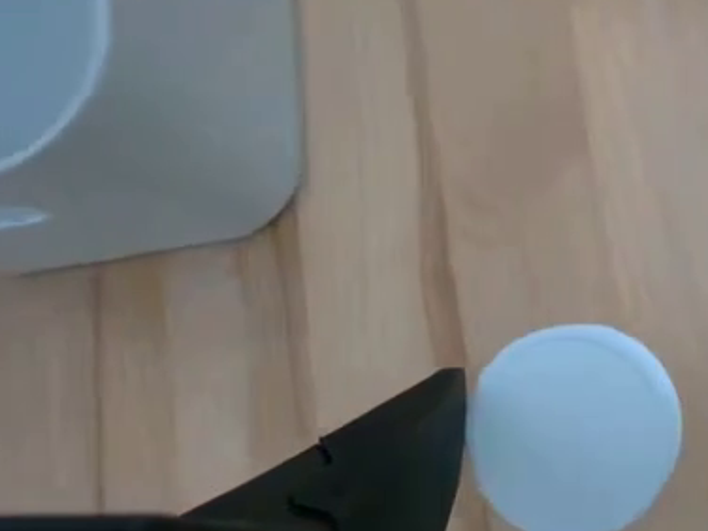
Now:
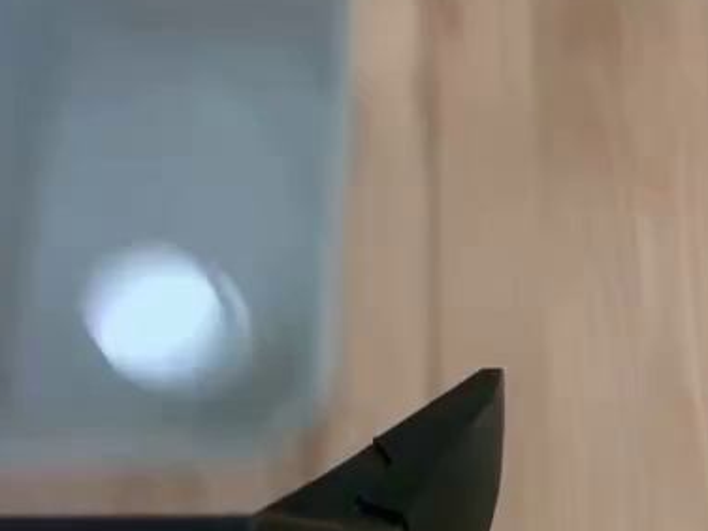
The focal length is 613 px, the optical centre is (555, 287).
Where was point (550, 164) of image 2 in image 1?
out of view
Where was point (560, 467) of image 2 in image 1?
[636, 249]
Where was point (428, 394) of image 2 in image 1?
[436, 177]
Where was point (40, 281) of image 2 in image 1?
out of view
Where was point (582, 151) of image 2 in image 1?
out of view
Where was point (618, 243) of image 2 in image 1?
out of view
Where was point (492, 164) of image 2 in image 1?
out of view
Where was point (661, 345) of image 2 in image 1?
out of view
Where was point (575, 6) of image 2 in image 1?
out of view
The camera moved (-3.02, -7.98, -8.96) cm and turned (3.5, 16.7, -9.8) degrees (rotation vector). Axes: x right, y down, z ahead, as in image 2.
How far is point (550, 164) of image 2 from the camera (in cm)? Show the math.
Same point in image 1: out of view, so can't triangulate
Estimated depth ≈ 29.8 cm
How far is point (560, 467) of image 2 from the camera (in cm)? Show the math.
Same point in image 1: (636, 249)
Lens distortion: small
Corrected for the turn = (636, 249) rotated by (-3.5, -16.7, 9.8) degrees = (459, 285)
Parallax in y = 285 - 467 = -182 px
Pixels from centre = 285 - 287 = -2 px
Depth = (focal length * move down - pixels from centre * move ahead) / parallax = (613 * (-7.98) - (-2) * (-8.96)) / (-182) = (-4891.74 - 17.92) / (-182) = -4909.66 / (-182) = 27.0 cm
